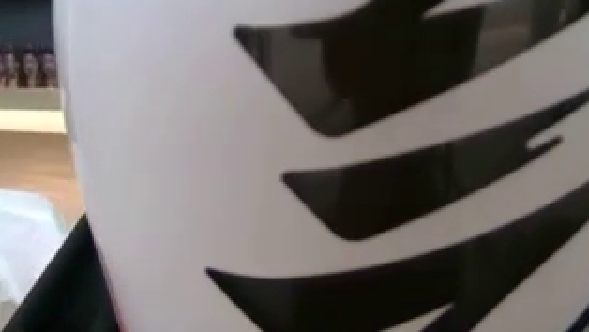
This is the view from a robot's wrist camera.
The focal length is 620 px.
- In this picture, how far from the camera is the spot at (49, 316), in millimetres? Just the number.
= 82
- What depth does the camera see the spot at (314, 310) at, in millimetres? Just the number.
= 61
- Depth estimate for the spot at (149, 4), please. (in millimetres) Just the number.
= 52
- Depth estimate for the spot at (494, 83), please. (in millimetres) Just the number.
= 52
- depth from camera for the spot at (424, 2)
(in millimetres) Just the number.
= 48
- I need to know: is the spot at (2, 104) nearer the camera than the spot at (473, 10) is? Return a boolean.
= false
